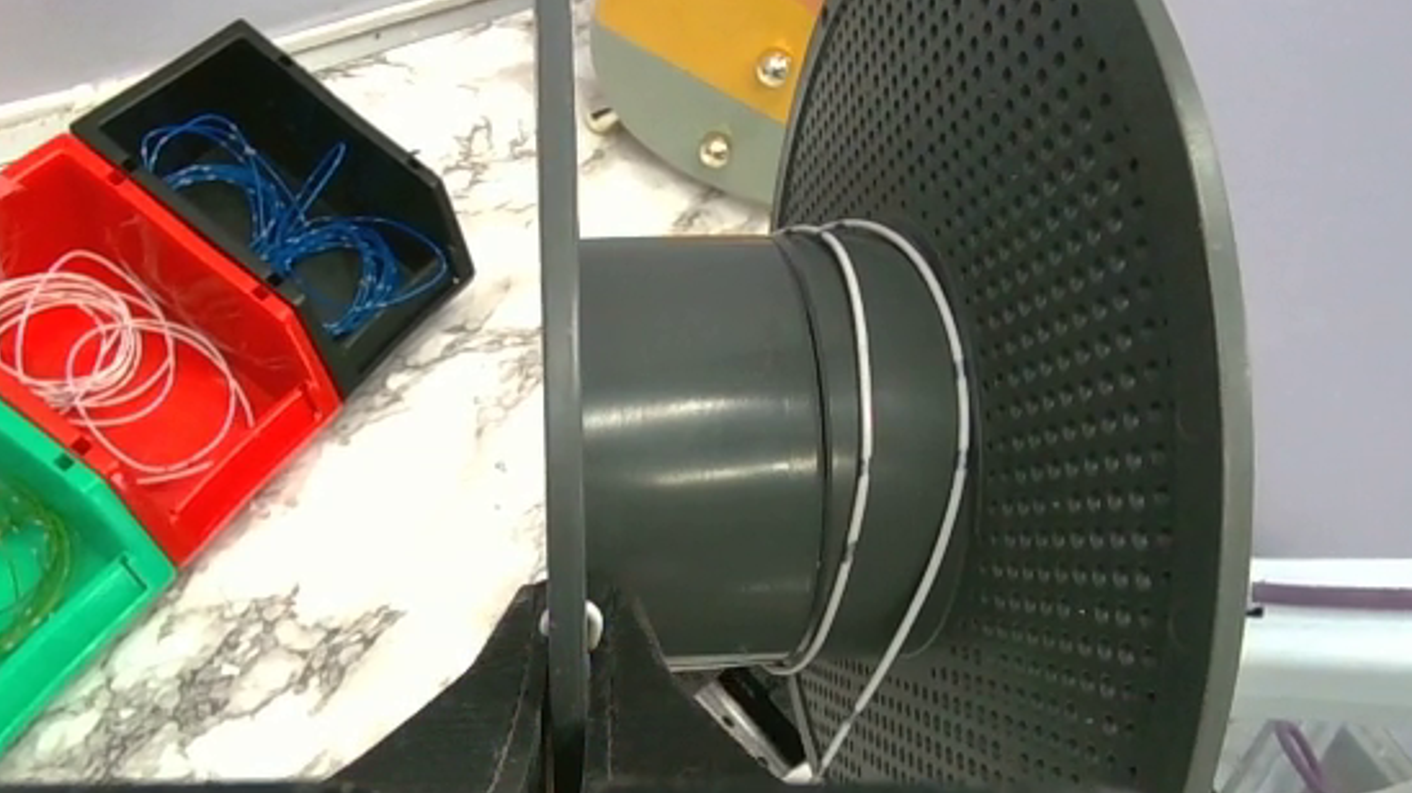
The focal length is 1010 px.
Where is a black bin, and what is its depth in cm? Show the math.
Position in the image: (403, 315)
Opposite edges: (166, 69), (424, 317)
Size in pixels = sqrt((424 - 166)^2 + (317 - 69)^2) = 358 px
Actual size: about 18.2 cm
Distance from the camera = focal length * actual size / size in pixels = 1010 * 18.2 / 358 = 51.3 cm
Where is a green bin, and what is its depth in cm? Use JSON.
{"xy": [57, 675], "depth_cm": 43.6}
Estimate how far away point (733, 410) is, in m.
0.151
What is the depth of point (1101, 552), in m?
0.128
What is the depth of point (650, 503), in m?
0.151
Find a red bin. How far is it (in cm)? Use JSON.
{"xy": [264, 472], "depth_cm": 50.7}
